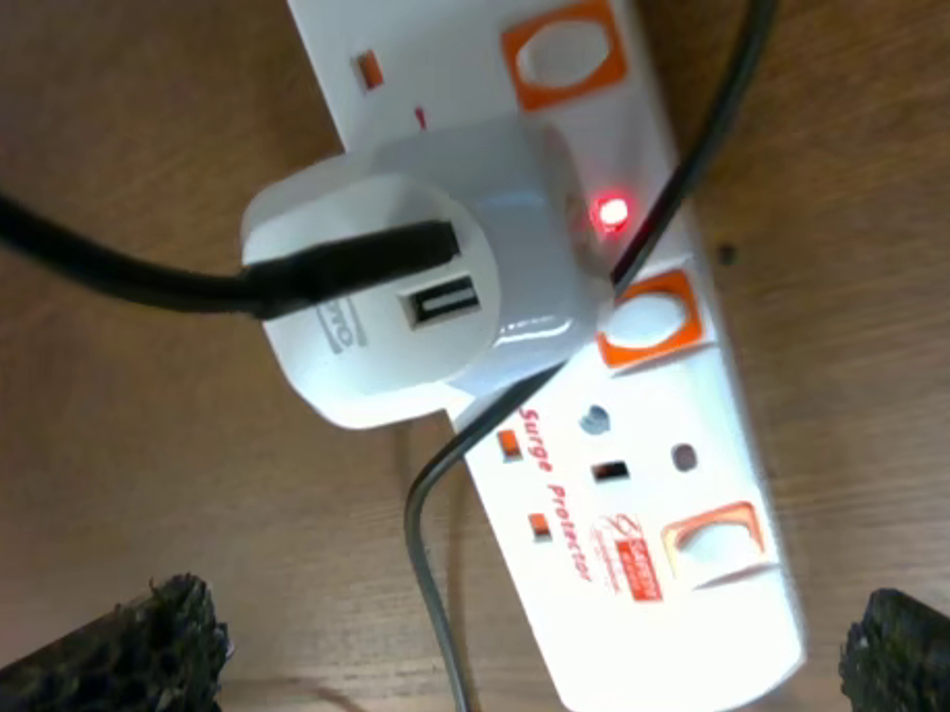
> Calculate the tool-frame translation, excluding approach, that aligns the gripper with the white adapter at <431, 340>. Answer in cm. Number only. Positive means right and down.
-1.9, -2.7
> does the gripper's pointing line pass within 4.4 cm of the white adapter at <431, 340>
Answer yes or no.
Yes.
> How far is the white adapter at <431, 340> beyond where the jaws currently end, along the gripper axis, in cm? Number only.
3.6
